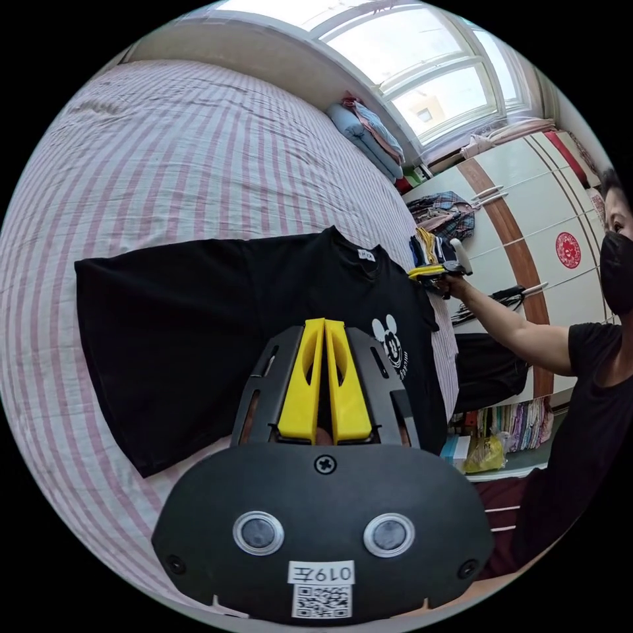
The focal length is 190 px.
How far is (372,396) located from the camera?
72 millimetres

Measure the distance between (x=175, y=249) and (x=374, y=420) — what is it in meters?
0.22

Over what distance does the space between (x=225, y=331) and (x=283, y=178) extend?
30.6 centimetres

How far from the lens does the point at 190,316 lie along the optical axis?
0.15 meters

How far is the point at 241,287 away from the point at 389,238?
53.9 cm

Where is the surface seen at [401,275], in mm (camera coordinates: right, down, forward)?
(245, -132, 517)

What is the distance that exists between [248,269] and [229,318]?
0.07 m

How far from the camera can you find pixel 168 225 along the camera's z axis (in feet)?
0.48

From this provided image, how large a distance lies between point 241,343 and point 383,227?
58.0 cm

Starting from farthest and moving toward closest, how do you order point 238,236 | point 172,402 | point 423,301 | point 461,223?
point 461,223 → point 423,301 → point 238,236 → point 172,402

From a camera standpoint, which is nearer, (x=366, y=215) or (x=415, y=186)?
(x=366, y=215)

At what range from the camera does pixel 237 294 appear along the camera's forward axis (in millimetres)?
187

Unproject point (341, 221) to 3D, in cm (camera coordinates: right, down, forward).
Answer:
(4.8, -21.2, 36.8)

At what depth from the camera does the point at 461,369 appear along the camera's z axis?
118.6 centimetres

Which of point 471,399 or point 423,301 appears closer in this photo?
point 423,301

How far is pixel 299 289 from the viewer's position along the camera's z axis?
0.24m

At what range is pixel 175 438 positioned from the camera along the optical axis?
0.11 m

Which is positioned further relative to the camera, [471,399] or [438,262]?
[471,399]

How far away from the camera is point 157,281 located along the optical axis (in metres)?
0.13

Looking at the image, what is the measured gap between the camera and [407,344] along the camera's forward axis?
1.381ft

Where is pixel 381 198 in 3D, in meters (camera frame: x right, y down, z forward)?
(0.264, -0.516, 0.664)

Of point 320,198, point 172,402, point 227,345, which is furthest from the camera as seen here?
point 320,198

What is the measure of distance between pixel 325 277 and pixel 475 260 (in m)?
1.58
